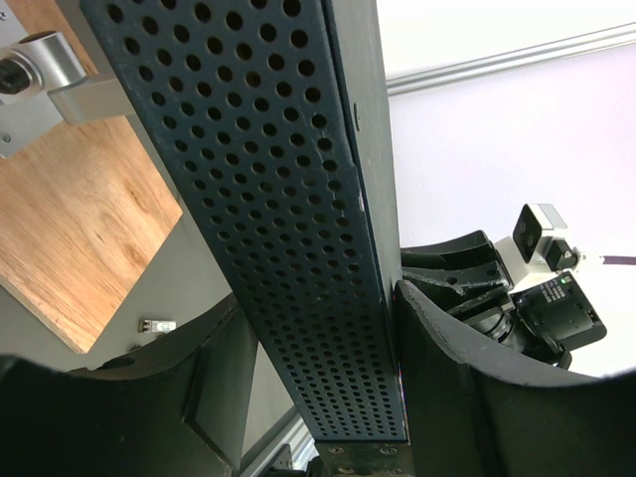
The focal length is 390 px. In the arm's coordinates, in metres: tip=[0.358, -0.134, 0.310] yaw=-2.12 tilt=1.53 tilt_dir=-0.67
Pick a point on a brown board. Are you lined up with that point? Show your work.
Brown board: at (89, 211)
Where the gripper would land if it went straight down: left of the image
Error right in the image: about 0.081 m
Error up in the image: about 0.163 m
Image right, in the arm's axes = (cos(yaw), sin(yaw)) = (cos(-2.12), sin(-2.12)) = (-0.522, -0.853)
Image up, in the arm's axes = (-sin(yaw), cos(yaw)) = (0.853, -0.522)
Move = error right * image right + error up * image up = 0.081 * (-0.522, -0.853) + 0.163 * (0.853, -0.522) = (0.097, -0.154) m
New position = tip + move = (0.358, -0.134) + (0.097, -0.154) = (0.455, -0.288) m
Distance to move = sqrt(0.097^2 + (-0.154)^2) = 0.182 m
Lined up (within 0.02 m)? 0.182 >= 0.02, so no
